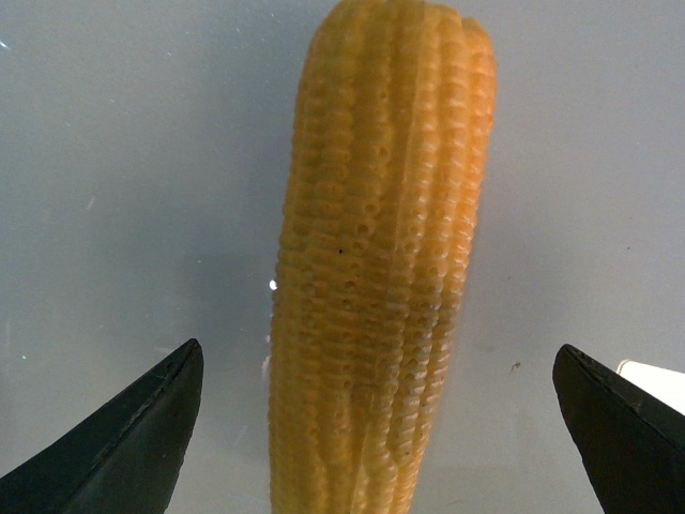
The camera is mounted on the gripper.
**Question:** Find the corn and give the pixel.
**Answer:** (380,246)

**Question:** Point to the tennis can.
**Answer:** not in frame

